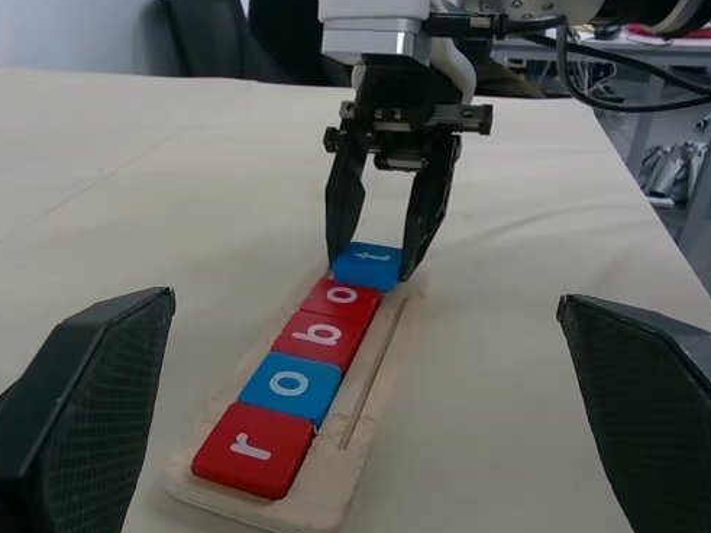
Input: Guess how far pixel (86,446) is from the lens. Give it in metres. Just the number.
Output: 0.065
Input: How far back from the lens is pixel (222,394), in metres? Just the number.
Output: 0.210
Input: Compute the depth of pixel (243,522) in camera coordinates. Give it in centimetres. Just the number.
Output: 17.1
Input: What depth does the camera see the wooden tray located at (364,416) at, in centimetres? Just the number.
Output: 20.7
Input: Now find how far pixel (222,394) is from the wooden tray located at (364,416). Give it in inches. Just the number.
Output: 2.1
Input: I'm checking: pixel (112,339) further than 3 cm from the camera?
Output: Yep
